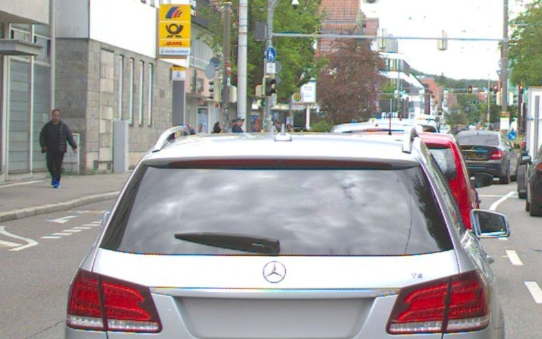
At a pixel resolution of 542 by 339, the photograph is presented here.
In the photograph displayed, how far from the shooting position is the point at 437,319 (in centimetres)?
900

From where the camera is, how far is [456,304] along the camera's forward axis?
9.02m

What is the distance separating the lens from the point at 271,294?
894cm

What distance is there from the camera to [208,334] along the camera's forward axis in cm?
898

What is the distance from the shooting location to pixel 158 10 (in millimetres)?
71090

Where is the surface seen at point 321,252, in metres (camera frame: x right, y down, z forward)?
(0.19, 0.31, 8.95)

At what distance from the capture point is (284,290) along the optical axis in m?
8.98

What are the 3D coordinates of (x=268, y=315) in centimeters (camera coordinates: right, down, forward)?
(-1, 55, 902)

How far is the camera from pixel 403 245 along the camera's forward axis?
9015 millimetres

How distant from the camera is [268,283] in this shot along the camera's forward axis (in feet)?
29.4

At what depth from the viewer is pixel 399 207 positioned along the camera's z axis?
899cm
